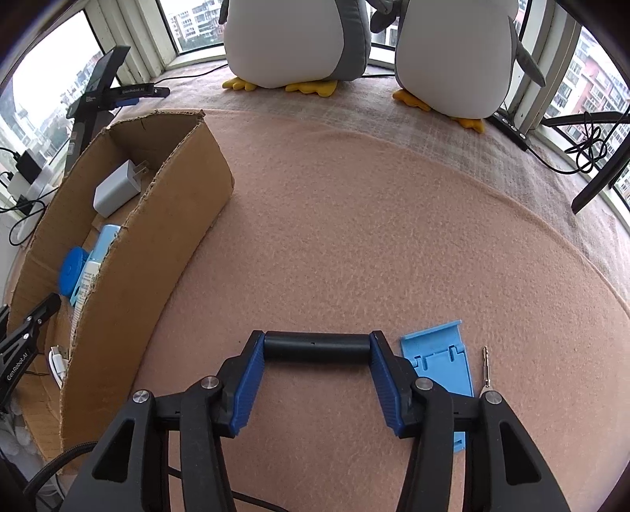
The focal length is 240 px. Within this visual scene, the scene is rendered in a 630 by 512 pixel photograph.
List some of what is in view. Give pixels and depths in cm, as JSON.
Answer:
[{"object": "black cylinder", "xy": [317, 347], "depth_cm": 11.0}, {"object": "blue plastic stand", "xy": [439, 362], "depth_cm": 11.2}, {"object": "small metal key", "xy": [485, 368], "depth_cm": 11.0}, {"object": "box", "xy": [157, 244], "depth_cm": 10.7}]

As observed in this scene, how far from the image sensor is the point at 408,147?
175 millimetres

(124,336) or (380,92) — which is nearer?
(124,336)

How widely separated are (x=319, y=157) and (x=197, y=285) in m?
0.127

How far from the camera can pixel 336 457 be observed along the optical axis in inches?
4.06

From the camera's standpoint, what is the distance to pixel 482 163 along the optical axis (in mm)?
169

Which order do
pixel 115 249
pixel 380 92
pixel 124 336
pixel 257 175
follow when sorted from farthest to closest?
pixel 380 92 → pixel 257 175 → pixel 124 336 → pixel 115 249

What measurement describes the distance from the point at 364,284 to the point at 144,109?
1.423 ft

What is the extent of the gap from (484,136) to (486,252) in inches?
5.99

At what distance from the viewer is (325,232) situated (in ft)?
0.486

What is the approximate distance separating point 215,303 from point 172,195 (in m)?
0.068

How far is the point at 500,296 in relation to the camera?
12.6 centimetres

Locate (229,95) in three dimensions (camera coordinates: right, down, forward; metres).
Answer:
(-0.108, -0.223, 0.229)

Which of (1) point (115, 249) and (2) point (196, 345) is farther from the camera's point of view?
(2) point (196, 345)

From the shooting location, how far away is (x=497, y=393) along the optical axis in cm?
6.2

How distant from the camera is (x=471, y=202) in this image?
151 millimetres

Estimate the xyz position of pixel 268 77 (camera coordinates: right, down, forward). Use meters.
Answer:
(-0.053, -0.217, 0.201)

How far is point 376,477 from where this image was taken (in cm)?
9.6
